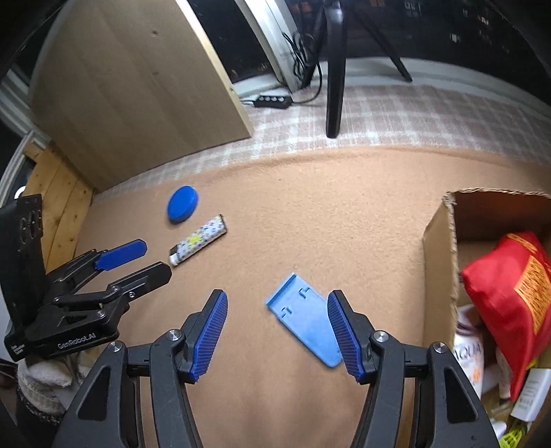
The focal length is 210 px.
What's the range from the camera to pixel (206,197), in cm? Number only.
25.4
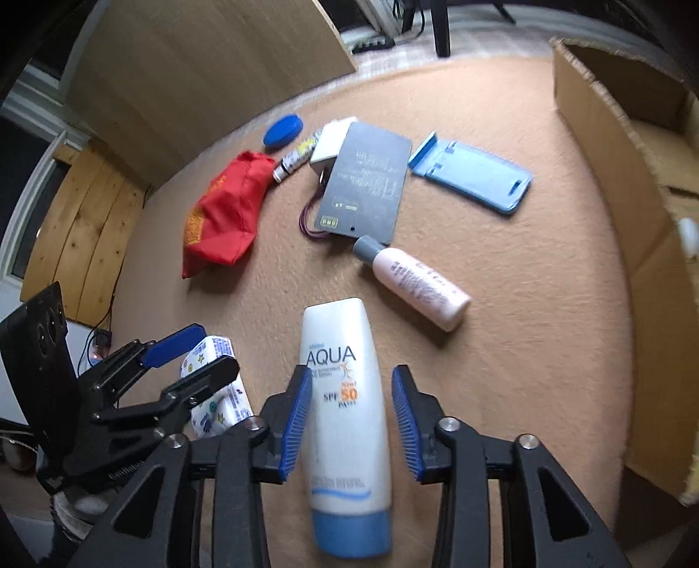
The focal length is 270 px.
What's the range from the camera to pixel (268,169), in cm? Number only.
21.3
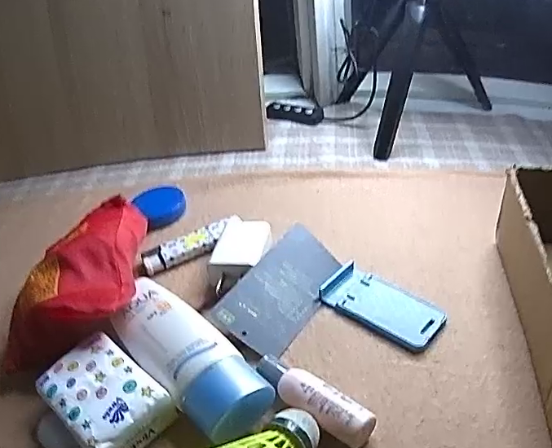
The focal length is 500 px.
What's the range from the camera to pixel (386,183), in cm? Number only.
42.6
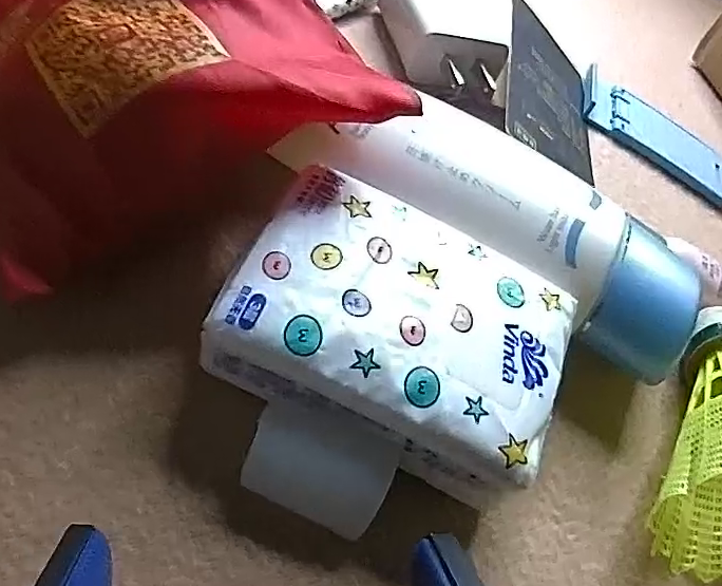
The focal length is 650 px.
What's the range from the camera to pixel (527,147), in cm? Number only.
18.0
